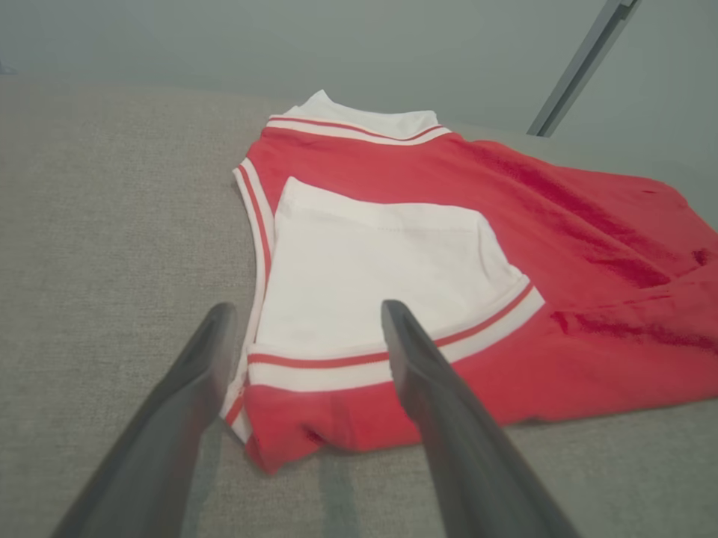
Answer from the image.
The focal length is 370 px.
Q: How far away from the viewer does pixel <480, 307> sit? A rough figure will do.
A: 19 centimetres
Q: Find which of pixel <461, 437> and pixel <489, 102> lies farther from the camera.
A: pixel <489, 102>
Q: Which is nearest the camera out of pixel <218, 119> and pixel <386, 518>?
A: pixel <386, 518>
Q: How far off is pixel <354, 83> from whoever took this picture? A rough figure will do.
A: 67 centimetres
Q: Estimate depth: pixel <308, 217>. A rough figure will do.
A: 21 centimetres
